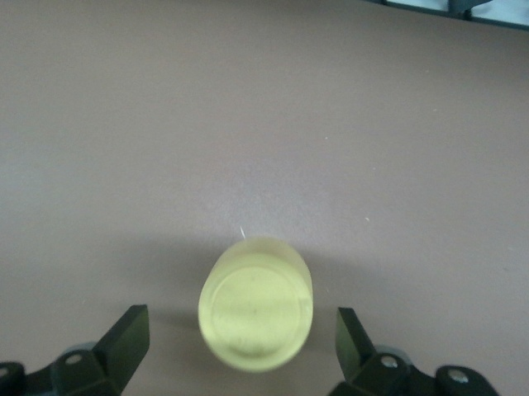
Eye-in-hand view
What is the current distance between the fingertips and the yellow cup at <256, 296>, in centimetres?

Distance from the claw tips to the yellow cup at <256, 296> is estimated at 2.1 cm.

